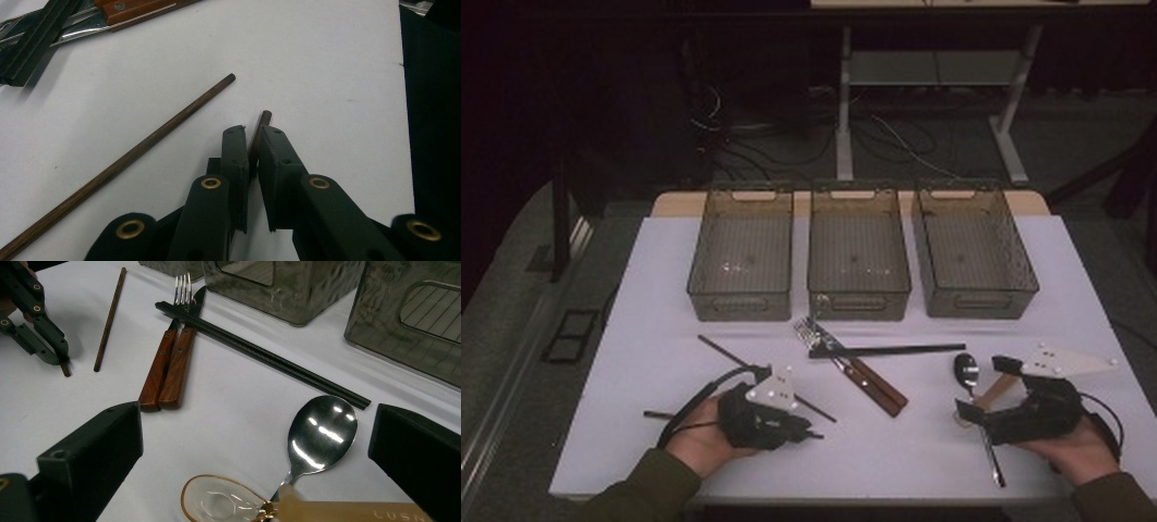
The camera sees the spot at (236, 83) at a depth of 133 millimetres.
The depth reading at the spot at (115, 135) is 117 millimetres.
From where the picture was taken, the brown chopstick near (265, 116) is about 124 millimetres away.
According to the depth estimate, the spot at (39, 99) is 122 millimetres from the camera.
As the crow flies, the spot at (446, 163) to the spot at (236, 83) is 204 millimetres.
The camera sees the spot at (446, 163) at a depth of 203 millimetres.
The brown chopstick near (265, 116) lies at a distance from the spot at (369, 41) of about 90 millimetres.
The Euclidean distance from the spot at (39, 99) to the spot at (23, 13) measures 63 millimetres.
